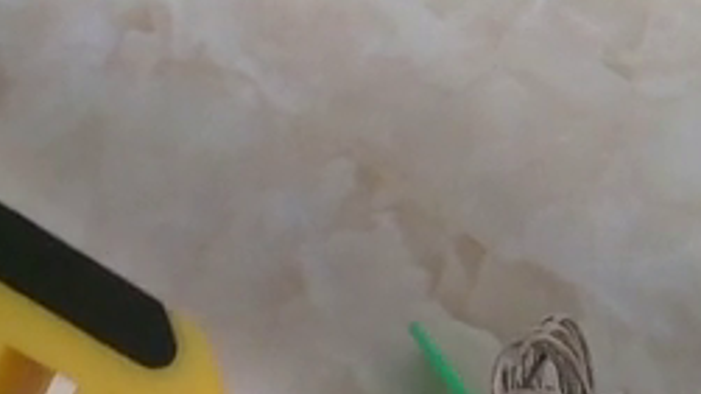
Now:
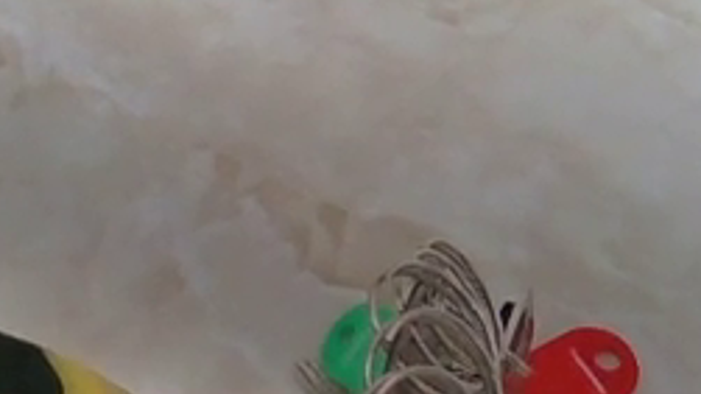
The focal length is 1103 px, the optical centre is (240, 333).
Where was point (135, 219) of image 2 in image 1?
[264, 213]
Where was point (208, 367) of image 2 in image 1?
[316, 379]
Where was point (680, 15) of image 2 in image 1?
out of view
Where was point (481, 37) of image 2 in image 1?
[654, 97]
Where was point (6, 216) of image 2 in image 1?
[130, 184]
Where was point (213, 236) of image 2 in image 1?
[343, 246]
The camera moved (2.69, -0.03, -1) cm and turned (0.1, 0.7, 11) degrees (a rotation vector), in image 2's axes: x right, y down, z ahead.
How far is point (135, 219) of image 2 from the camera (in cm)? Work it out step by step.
Same point in image 1: (264, 213)
Lens distortion: small
Corrected for the turn = (264, 213) rotated by (-0.1, -0.7, -11) degrees = (227, 214)
Parallax in x = 227 − 135 = 92 px
Pixels from centre = 227 − 240 = -13 px
Depth = (focal length × move right − pixels from centre × move ahead) ÷ parallax = (1103 × 2.69 − (-13) × (-1)) ÷ 92 = (2967.07 − 13) ÷ 92 = 2954.07 ÷ 92 = 32.1 cm
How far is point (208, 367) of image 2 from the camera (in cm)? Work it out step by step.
Same point in image 1: (316, 379)
Lens distortion: small
Corrected for the turn = (316, 379) rotated by (-0.1, -0.7, -11) degrees = (310, 367)
Parallax in x = 310 − 208 = 102 px
Pixels from centre = 310 − 240 = 70 px
Depth = (focal length × move right − pixels from centre × move ahead) ÷ parallax = (1103 × 2.69 − 70 × (-1)) ÷ 102 = (2967.07 − (-70)) ÷ 102 = 3037.07 ÷ 102 = 29.8 cm
